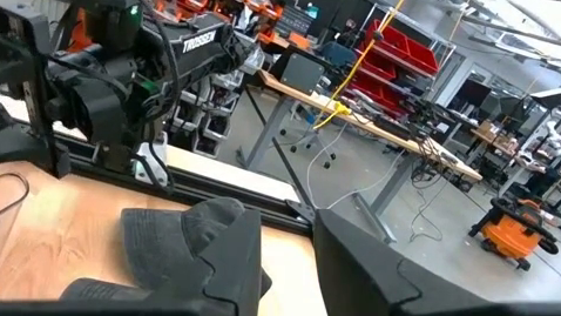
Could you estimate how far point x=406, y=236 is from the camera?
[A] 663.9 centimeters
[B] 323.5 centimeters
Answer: B
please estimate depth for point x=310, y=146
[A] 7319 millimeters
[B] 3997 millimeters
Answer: B
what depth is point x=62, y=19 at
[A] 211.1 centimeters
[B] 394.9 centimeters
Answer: A
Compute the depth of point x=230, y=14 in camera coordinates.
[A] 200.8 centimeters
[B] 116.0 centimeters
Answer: A
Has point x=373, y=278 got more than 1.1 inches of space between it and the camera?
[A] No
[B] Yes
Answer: B
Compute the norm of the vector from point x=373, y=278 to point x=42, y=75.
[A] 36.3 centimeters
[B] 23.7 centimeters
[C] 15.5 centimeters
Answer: A
